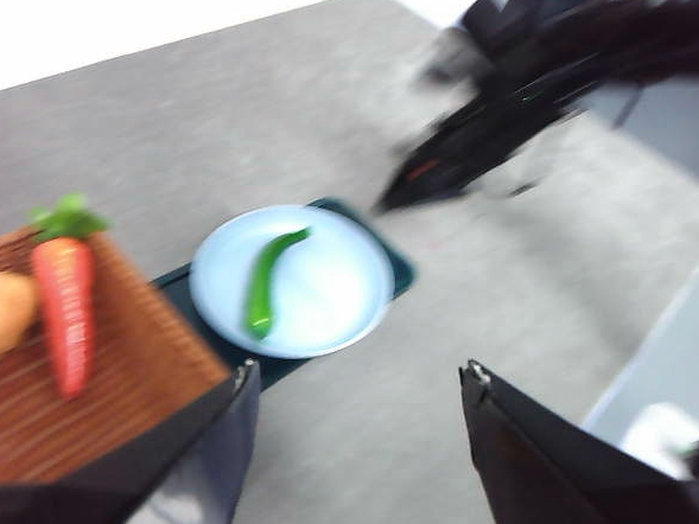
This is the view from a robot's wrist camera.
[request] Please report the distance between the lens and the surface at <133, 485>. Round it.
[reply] That's 0.08 metres.
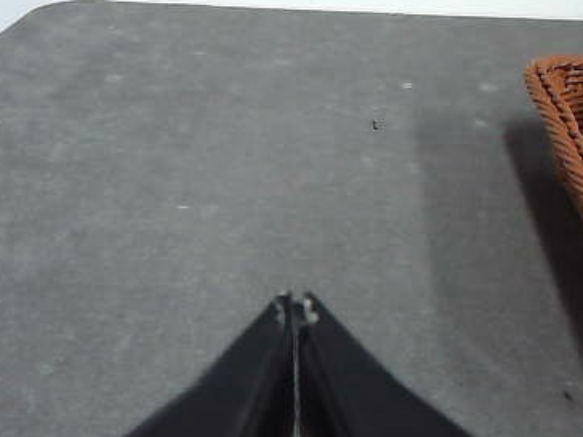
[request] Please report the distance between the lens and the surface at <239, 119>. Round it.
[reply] That's 0.51 metres.
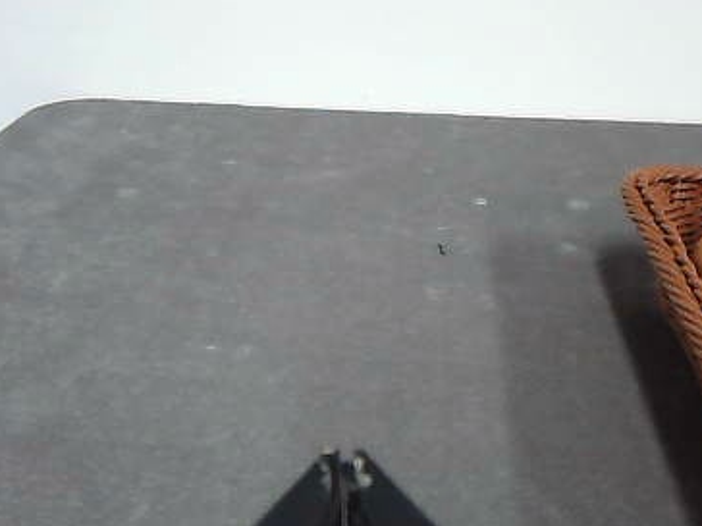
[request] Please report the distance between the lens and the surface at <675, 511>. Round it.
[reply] That's 0.32 metres.
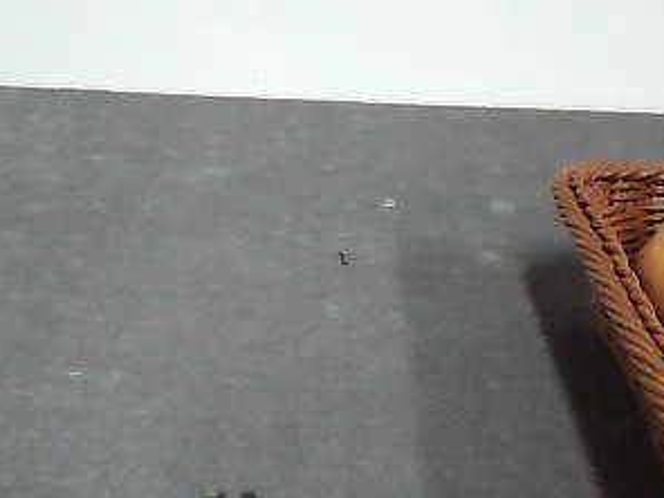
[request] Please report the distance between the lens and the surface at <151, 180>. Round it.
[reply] That's 0.60 metres.
